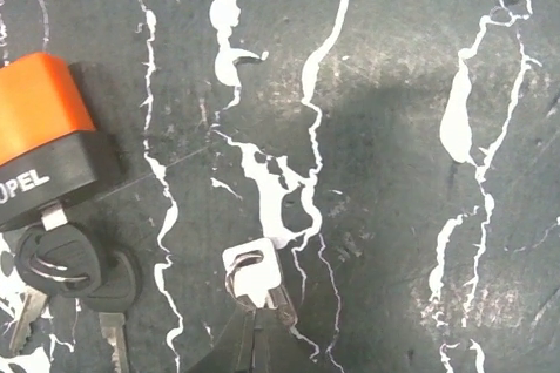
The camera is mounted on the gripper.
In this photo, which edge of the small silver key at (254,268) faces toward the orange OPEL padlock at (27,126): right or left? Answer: Left.
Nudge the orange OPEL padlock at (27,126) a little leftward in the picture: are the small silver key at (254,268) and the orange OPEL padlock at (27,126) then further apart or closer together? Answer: Further apart.
